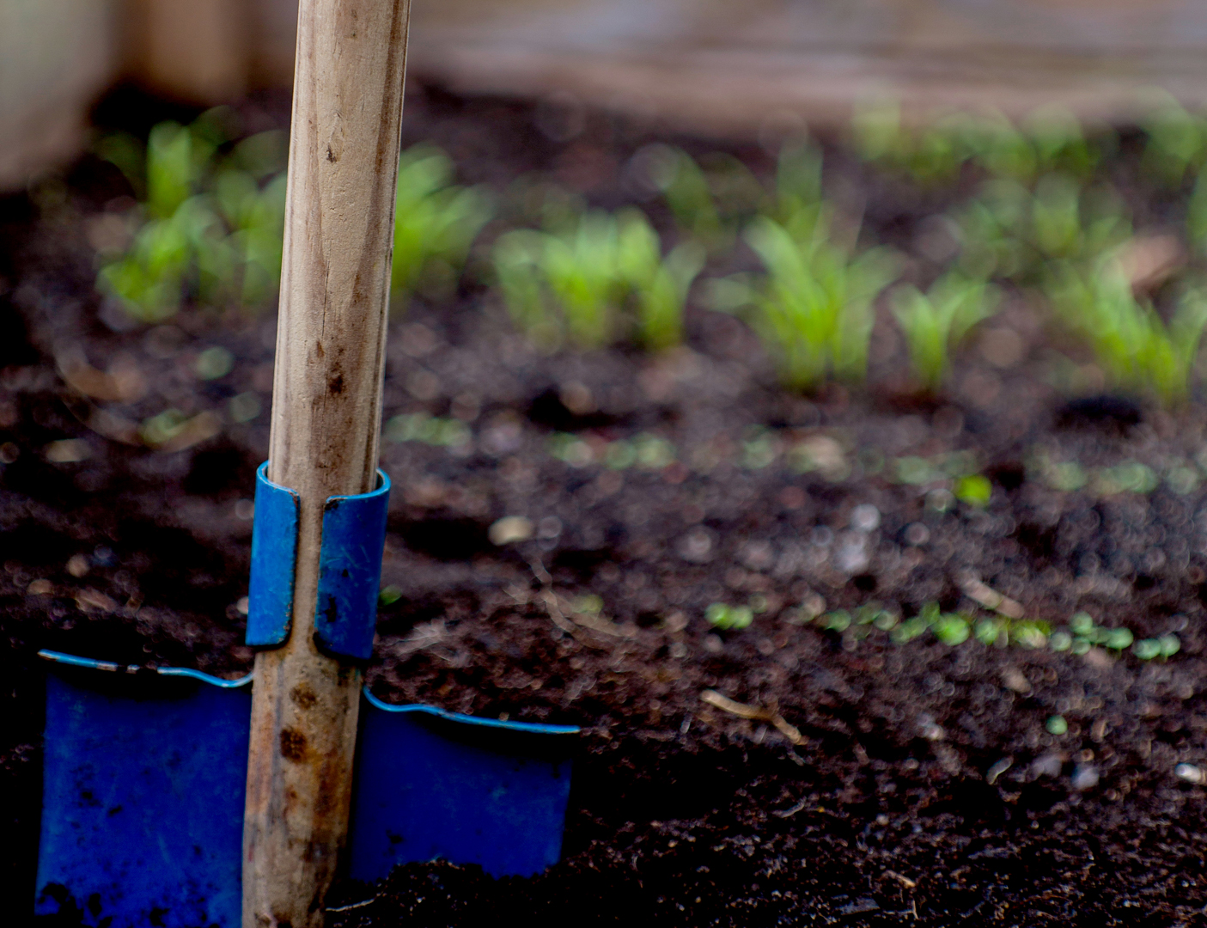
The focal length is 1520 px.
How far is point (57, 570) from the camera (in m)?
0.634
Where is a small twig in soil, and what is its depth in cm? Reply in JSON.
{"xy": [753, 715], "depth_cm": 60.3}
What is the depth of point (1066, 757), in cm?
59.2
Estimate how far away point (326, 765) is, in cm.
51.2
